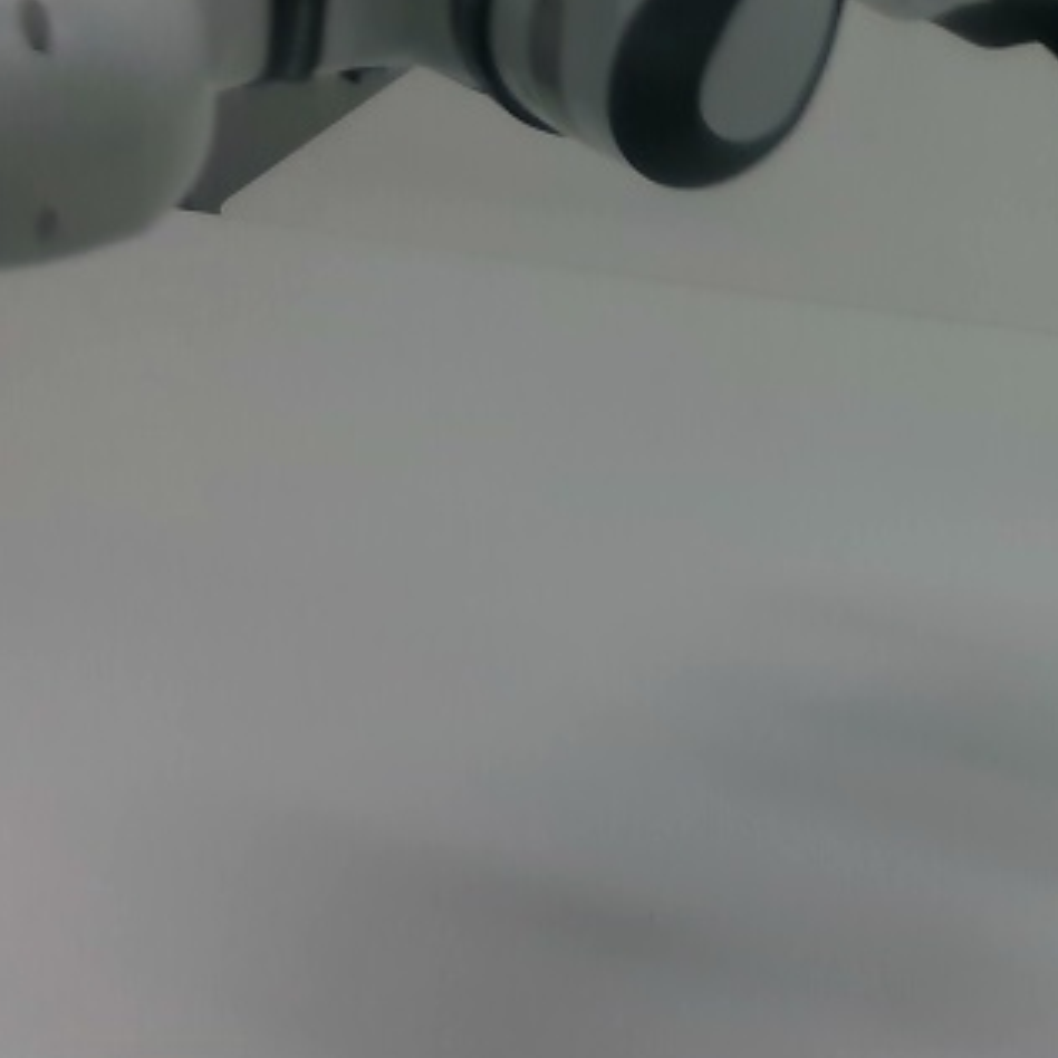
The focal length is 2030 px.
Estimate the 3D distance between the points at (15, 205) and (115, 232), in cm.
3.8
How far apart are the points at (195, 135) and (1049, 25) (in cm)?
36.1
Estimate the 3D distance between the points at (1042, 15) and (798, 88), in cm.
14.4
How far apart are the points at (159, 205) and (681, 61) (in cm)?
18.0
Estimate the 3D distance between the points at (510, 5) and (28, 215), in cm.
21.5
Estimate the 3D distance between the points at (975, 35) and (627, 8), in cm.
18.8
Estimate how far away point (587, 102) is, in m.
0.69
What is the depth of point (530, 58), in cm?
71.3
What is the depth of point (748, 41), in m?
0.69
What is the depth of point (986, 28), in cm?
80.7
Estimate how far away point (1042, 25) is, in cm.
81.1
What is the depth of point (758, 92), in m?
0.70
